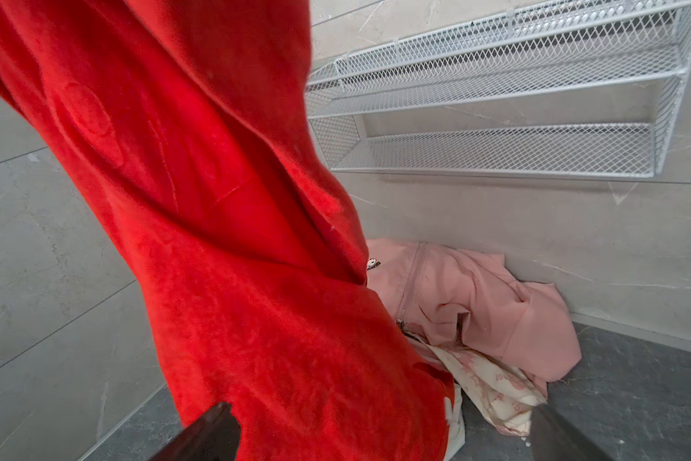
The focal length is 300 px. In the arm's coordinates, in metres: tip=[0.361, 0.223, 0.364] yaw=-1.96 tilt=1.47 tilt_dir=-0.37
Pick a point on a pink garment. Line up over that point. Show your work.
Pink garment: pixel (453, 293)
Where the gripper would land: below the image
Gap right in the image: about 0.069 m
Gap up in the image: about 0.318 m
Image right, in the arm's axes = (cos(yaw), sin(yaw)) = (cos(-1.96), sin(-1.96)) = (-0.379, -0.925)
Image up, in the arm's axes = (-sin(yaw), cos(yaw)) = (0.925, -0.379)
Move = gap right * image right + gap up * image up = 0.069 * (-0.379, -0.925) + 0.318 * (0.925, -0.379) = (0.268, -0.184) m
Goal = tip + move = (0.361, 0.223) + (0.268, -0.184) = (0.629, 0.039) m
Distance to move = sqrt(0.268^2 + (-0.184)^2) = 0.325 m
Lined up before moving (within 0.02 m)? 0.325 >= 0.02, so no
